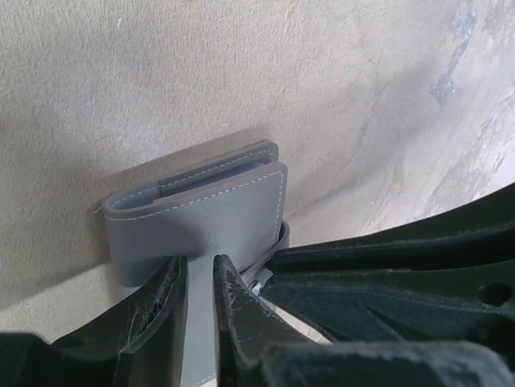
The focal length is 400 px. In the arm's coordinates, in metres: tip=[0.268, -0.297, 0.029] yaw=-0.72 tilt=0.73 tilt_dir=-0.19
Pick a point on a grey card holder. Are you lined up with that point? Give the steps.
Grey card holder: at (204, 213)
Where the gripper would land, going straight down: (191, 257)
Gap right in the picture: about 0.005 m
Gap up in the picture: about 0.017 m
Picture right, in the arm's axes = (cos(yaw), sin(yaw)) = (cos(-0.72), sin(-0.72)) = (0.752, -0.659)
Picture up, in the arm's axes = (-sin(yaw), cos(yaw)) = (0.659, 0.752)
Move = gap right * picture right + gap up * picture up = 0.005 * (0.752, -0.659) + 0.017 * (0.659, 0.752) = (0.015, 0.009) m
Goal = tip + move = (0.268, -0.297) + (0.015, 0.009) = (0.283, -0.288) m
Length of the move = sqrt(0.015^2 + 0.009^2) = 0.017 m
Lined up (within 0.02 m)? 0.017 < 0.02, so yes
